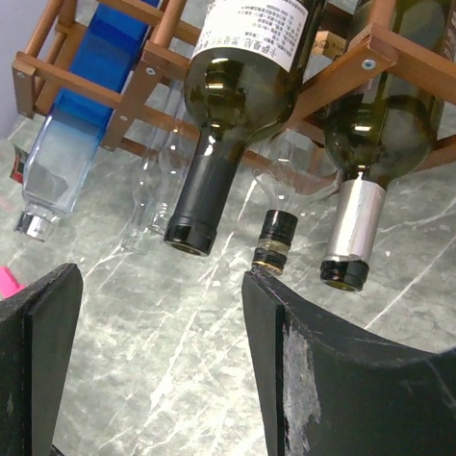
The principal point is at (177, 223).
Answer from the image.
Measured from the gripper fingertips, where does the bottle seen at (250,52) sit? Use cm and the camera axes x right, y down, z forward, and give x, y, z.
(4.8, -11.8, 9.2)
